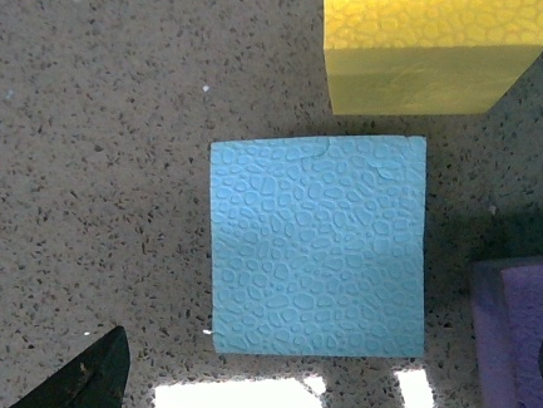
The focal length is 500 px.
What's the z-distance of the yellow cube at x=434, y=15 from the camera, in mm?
About 133 millimeters.
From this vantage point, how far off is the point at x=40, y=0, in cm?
Maybe 22 centimeters.
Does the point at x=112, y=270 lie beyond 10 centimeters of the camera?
yes
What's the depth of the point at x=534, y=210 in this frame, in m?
It's roughly 0.18 meters from the lens.
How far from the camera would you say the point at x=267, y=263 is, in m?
It's about 0.14 meters away.
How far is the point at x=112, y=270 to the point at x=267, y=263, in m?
~0.09 meters
